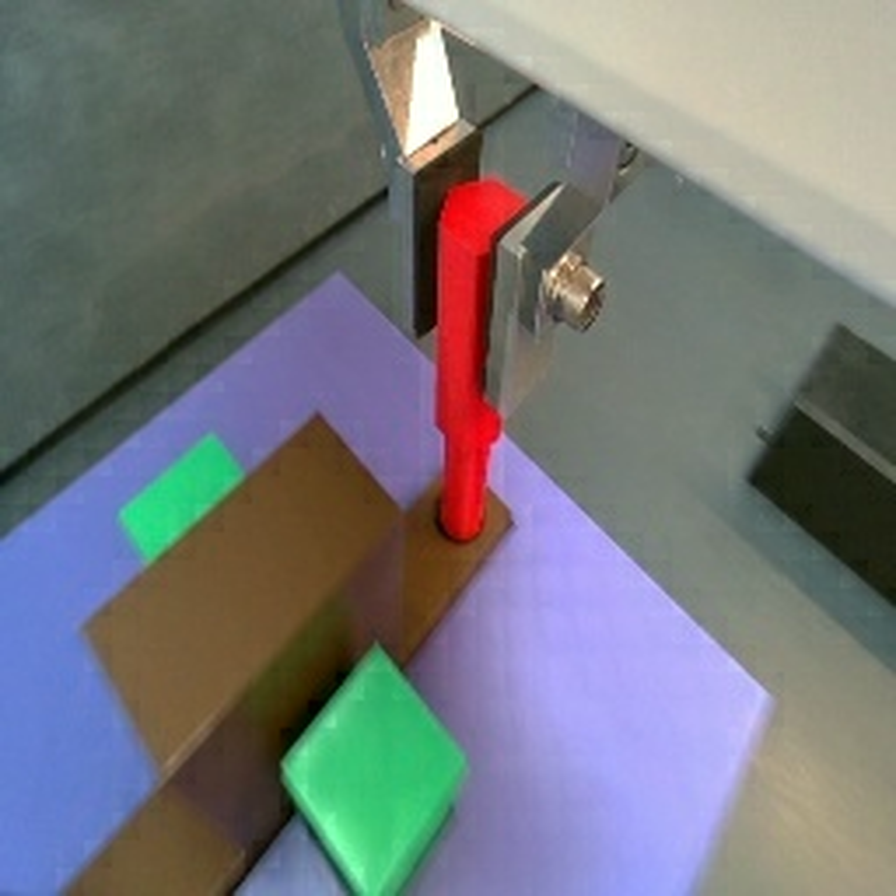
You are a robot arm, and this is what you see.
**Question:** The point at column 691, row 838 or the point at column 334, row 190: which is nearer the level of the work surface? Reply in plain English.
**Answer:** Of the point at column 691, row 838 and the point at column 334, row 190, the point at column 334, row 190 is lower.

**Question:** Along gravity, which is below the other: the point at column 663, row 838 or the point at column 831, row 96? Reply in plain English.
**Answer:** Of the point at column 663, row 838 and the point at column 831, row 96, the point at column 663, row 838 is lower.

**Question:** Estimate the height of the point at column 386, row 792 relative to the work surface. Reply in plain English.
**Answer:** The point at column 386, row 792 is 111 mm above the work surface.

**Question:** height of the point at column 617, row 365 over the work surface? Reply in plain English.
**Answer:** The point at column 617, row 365 is 0 mm above the work surface.

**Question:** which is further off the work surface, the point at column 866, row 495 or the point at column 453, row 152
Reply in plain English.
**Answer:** The one that's higher is the point at column 453, row 152.

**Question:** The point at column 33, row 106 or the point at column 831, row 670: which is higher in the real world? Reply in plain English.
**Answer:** The one that's higher is the point at column 33, row 106.

